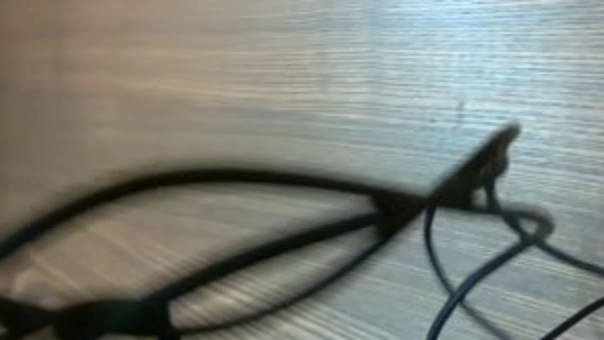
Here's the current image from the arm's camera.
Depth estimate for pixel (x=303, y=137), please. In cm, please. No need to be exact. Around 42 cm.
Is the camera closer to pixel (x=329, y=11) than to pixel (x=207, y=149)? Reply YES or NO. YES
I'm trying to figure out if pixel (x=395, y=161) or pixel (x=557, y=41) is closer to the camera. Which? Should be pixel (x=557, y=41).
